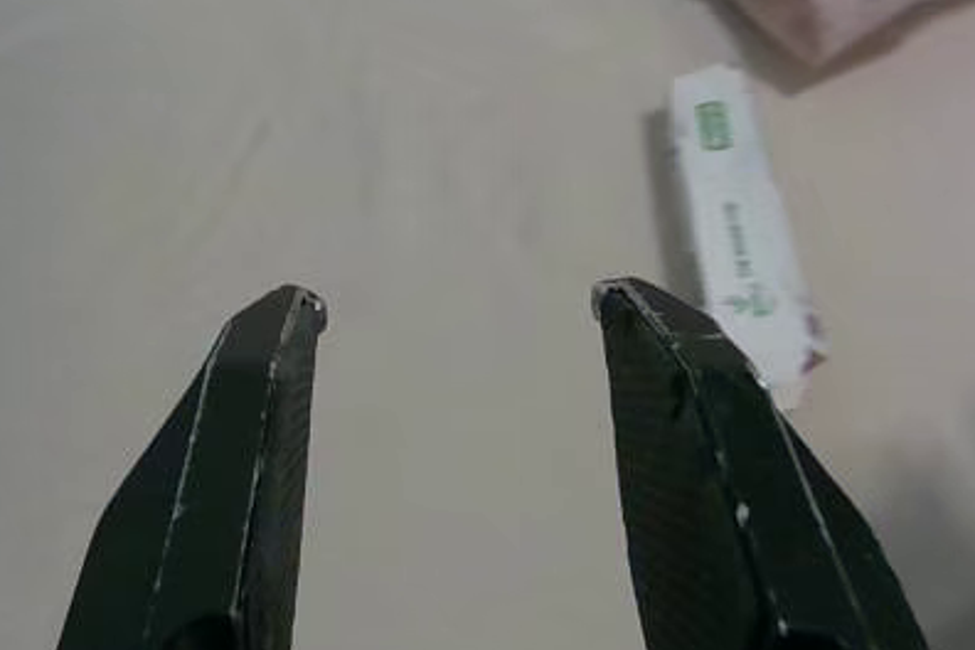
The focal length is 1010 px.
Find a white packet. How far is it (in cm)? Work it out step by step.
Location: (747, 225)
Edge pixels: (688, 253), (788, 226)
Size in pixels = sqrt((788 - 688)^2 + (253 - 226)^2) = 104 px
Real size ≈ 4.2 cm
Distance from the camera = focal length * real size / size in pixels = 1010 * 4.2 / 104 = 40.8 cm
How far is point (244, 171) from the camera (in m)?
0.502
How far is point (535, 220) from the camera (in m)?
0.446
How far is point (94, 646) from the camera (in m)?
0.065
